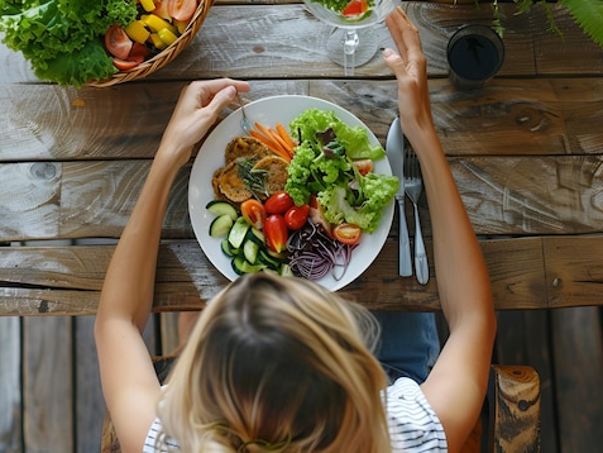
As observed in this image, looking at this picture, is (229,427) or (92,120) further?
(92,120)

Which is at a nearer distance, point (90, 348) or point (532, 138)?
point (532, 138)

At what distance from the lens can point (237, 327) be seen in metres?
1.02

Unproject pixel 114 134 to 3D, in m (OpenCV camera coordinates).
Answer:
(-0.39, -0.19, 1.53)

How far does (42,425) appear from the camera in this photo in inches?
89.5

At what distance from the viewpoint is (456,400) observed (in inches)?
54.2

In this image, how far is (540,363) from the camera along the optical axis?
231cm

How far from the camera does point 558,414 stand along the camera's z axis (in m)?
2.30

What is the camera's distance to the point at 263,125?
58.9 inches

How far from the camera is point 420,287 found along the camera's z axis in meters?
1.51

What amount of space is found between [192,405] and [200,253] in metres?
0.49

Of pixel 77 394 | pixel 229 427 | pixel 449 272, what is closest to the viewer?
pixel 229 427

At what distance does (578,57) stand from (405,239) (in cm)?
55

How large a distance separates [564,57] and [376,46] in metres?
0.40

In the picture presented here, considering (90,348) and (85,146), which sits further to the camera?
(90,348)

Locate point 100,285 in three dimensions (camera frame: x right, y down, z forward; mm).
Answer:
(-408, 119, 1496)

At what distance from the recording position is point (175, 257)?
4.93 feet

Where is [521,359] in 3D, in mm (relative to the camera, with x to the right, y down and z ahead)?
(680, 412, 2302)

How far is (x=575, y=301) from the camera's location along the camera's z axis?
1.54 m

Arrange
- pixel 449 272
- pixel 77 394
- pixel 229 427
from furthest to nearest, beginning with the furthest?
pixel 77 394, pixel 449 272, pixel 229 427

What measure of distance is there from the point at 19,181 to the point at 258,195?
0.51 metres

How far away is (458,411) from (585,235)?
482 mm

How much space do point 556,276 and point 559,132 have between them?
0.99 feet
